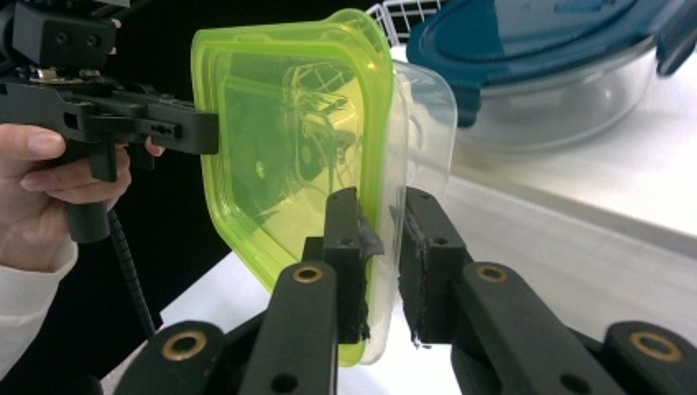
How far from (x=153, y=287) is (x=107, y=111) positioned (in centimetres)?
128.0

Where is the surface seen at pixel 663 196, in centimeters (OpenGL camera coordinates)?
(15.1, 0.0, -17.0)

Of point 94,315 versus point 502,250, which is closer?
point 502,250

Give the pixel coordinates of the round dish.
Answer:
(567, 91)

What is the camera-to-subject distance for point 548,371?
0.047 m

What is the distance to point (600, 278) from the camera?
13.11 inches

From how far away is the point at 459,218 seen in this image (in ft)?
1.465

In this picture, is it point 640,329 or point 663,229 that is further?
point 663,229

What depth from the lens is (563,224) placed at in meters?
0.386

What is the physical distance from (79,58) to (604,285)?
45.4 cm

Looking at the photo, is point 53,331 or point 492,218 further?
point 53,331

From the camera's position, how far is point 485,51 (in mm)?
199

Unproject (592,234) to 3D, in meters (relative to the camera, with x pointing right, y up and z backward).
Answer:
(0.251, -0.038, -0.365)

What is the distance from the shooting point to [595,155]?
204mm

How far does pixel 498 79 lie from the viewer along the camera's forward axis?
0.587ft

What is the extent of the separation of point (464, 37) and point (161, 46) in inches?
40.37

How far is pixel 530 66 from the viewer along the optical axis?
0.574 feet

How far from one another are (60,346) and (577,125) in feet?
4.914
